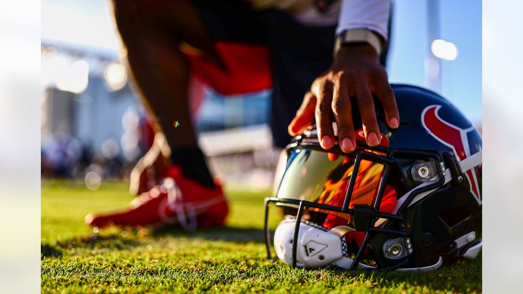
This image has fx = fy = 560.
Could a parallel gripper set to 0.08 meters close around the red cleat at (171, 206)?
No

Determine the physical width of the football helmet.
0.223 meters

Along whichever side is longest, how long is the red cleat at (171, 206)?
0.285 meters

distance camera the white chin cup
0.697 meters

